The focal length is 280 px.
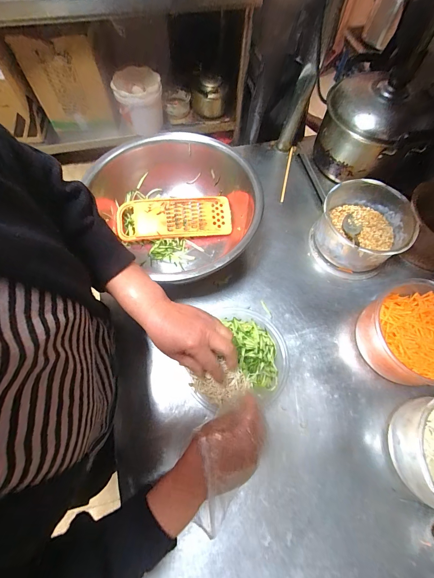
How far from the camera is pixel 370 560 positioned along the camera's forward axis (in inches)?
15.82

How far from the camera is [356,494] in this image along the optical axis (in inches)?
17.07

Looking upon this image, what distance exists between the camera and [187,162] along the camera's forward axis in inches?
23.79

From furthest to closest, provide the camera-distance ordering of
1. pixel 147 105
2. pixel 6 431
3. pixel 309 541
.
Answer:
1. pixel 147 105
2. pixel 309 541
3. pixel 6 431

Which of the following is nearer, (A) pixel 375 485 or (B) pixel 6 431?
(B) pixel 6 431

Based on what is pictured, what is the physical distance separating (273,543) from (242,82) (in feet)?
5.970

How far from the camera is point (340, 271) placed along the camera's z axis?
58.4 centimetres

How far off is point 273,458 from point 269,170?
63.1 centimetres

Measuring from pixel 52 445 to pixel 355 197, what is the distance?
0.670m

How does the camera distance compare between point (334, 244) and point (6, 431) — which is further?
point (334, 244)

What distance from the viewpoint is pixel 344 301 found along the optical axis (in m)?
0.563

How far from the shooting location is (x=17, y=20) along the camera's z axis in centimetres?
118.0

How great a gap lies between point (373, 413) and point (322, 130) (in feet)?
1.876

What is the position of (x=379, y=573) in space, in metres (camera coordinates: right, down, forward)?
(0.231, 0.405, 0.398)

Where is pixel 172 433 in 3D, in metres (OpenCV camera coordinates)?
(-0.073, 0.235, 0.454)

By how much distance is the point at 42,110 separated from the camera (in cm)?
146.9

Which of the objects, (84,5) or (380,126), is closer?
(380,126)

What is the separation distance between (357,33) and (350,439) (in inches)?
97.86

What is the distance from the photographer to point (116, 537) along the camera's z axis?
29.7 centimetres

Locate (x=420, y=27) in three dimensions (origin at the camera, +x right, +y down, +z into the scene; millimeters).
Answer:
(422, -543, 580)

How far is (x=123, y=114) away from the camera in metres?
1.545

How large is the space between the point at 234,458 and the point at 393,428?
1.009 feet

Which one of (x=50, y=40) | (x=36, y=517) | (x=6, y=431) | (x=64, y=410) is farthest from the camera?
(x=50, y=40)
